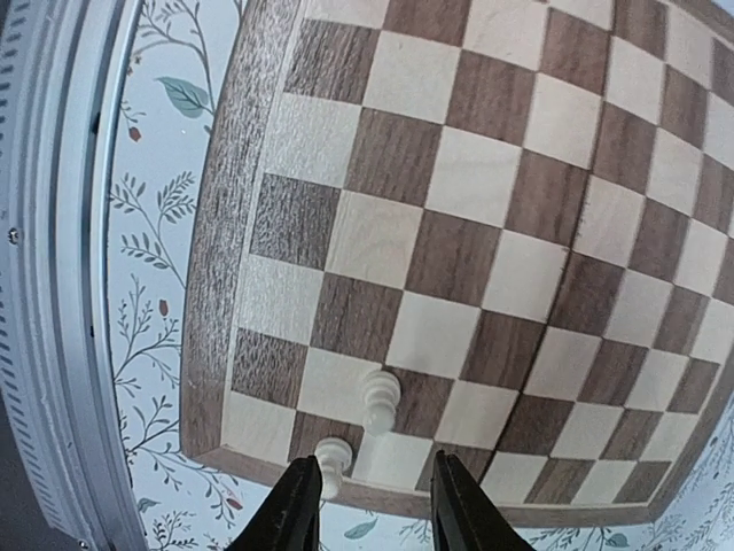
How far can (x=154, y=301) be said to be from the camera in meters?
0.176

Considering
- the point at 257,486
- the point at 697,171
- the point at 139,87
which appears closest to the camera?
the point at 697,171

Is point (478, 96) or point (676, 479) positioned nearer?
point (478, 96)

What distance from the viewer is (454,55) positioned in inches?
4.85

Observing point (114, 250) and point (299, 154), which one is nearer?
point (299, 154)

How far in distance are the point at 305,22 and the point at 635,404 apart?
217mm

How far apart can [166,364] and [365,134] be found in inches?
5.96

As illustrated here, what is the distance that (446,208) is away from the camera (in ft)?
0.443

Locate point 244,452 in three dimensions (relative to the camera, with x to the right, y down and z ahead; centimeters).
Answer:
(-5.8, 8.3, 16.2)

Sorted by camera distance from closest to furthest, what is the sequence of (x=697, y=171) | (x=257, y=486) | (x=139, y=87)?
(x=697, y=171) → (x=139, y=87) → (x=257, y=486)

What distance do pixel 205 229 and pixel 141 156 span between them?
0.064 metres

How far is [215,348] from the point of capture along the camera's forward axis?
15.2cm

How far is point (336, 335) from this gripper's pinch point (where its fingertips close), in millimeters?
63

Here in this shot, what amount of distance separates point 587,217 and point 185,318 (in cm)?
16.6

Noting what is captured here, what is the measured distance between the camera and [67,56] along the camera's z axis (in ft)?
0.491

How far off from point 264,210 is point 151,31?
0.119 m

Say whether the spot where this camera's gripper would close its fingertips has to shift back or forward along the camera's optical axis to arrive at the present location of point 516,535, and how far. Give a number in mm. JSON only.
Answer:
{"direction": "back", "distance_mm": 37}

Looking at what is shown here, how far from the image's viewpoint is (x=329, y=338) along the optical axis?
0.485ft

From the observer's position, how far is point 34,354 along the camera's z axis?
18.8cm

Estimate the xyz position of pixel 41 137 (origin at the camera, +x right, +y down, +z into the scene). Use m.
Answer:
(-0.186, -0.077, 0.159)

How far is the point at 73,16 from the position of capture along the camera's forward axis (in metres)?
0.144

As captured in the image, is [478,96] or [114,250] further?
[114,250]

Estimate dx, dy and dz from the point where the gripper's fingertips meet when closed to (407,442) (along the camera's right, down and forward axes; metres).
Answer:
(0.015, 0.020, 0.062)

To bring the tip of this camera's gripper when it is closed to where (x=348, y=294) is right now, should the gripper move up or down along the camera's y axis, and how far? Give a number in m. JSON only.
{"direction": "up", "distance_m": 0.044}

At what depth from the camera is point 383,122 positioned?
13.0cm

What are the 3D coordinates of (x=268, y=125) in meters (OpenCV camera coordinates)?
(-0.036, -0.054, 0.132)

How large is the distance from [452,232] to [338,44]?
0.080 meters
